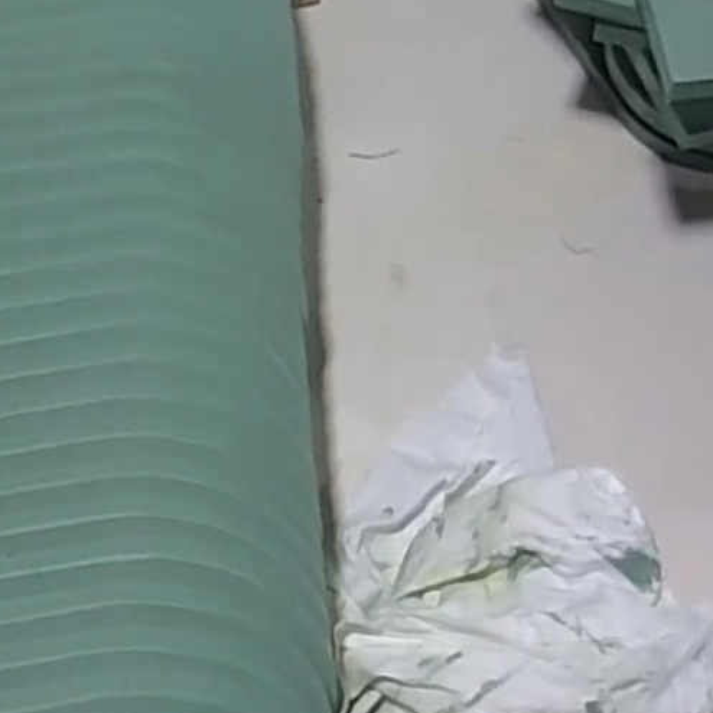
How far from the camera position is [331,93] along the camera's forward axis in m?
0.588

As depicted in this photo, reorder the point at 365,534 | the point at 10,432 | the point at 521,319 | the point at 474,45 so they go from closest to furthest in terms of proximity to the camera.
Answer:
the point at 10,432 < the point at 365,534 < the point at 521,319 < the point at 474,45

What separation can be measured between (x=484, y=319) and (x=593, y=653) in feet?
0.621

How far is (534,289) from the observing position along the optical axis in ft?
1.696

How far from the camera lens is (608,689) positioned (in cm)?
37.3

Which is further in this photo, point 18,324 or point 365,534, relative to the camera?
point 365,534

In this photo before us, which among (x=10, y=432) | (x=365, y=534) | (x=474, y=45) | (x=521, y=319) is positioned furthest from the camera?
(x=474, y=45)

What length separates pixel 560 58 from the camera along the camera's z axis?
0.589 meters

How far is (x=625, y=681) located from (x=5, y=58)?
37.0cm

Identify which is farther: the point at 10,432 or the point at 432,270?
the point at 432,270

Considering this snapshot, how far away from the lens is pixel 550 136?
57.6 centimetres

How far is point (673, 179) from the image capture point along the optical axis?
550 mm

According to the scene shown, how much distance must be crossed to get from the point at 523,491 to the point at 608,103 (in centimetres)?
26.2

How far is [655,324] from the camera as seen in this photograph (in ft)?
1.650

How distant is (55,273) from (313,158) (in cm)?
20.4

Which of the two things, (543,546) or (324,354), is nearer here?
(543,546)

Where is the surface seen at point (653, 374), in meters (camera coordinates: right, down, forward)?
(0.149, 0.009, 0.491)

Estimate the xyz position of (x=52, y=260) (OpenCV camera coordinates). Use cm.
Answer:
(-12.2, -3.8, 40.3)

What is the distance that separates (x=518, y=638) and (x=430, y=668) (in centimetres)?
3.8

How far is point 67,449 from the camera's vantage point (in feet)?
1.227

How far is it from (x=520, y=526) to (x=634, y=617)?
0.060 meters

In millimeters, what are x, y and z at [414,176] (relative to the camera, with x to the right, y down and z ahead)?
(34, -101, 563)

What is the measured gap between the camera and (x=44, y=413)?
37.7 cm
